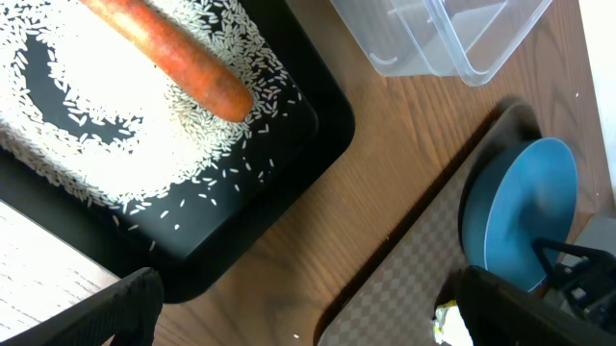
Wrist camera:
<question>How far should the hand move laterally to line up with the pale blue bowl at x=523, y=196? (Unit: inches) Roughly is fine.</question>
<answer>12 inches right</answer>
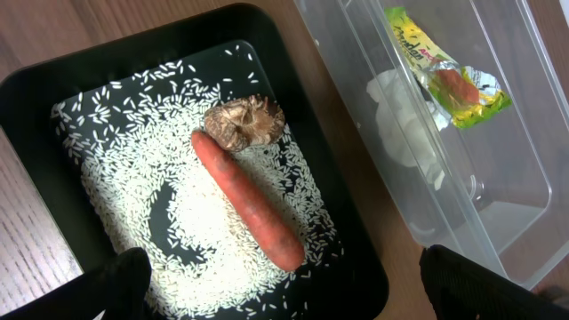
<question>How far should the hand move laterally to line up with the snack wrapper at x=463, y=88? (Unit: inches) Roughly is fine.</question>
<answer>6 inches right</answer>
